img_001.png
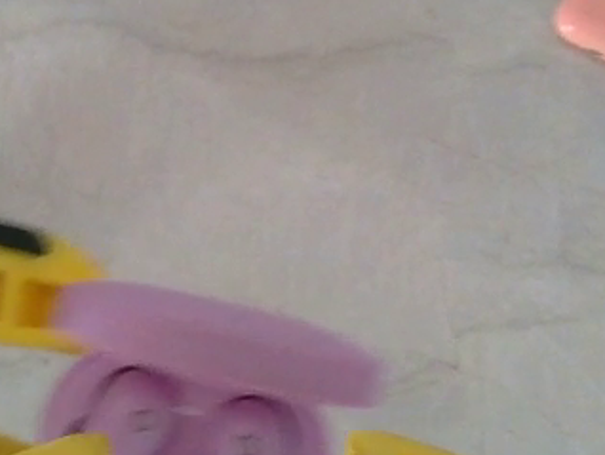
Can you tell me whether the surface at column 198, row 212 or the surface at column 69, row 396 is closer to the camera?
surface at column 69, row 396

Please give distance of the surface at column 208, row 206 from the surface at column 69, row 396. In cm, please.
30.1

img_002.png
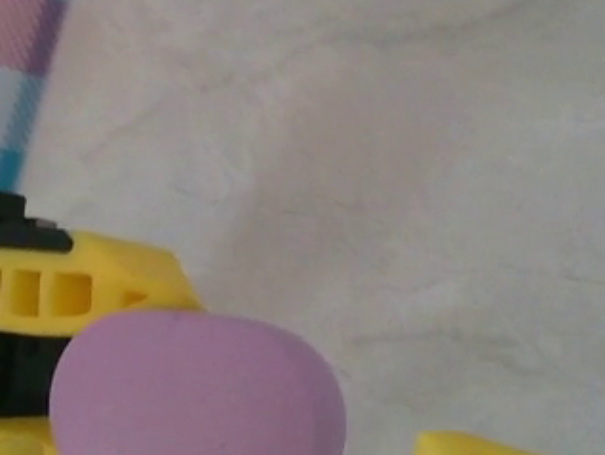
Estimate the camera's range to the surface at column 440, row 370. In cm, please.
42.9

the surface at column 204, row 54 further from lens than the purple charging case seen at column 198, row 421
yes

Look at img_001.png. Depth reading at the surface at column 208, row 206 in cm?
44.4

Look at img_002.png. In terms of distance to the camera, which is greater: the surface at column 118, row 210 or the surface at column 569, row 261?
surface at column 118, row 210

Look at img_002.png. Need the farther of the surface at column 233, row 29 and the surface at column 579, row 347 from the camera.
surface at column 233, row 29

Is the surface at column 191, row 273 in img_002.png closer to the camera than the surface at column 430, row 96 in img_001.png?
no

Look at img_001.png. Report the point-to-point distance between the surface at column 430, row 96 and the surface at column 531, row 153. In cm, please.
6.3

